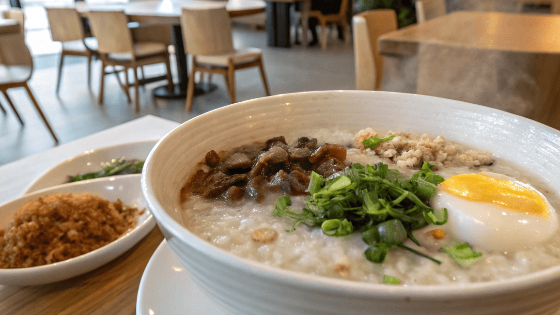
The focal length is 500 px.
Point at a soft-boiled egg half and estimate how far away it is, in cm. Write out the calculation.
Position in the image: (495, 211)
Opposite edges: (434, 196), (558, 227)
Size in pixels = √((558 - 434)² + (227 - 196)²) = 128 px
True size ≈ 5.6 cm
Distance from the camera = focal length · true size / size in pixels = 500 · 5.6 / 128 = 21.9 cm
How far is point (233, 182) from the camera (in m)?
0.25
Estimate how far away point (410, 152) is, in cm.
26.7
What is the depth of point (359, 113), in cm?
28.7
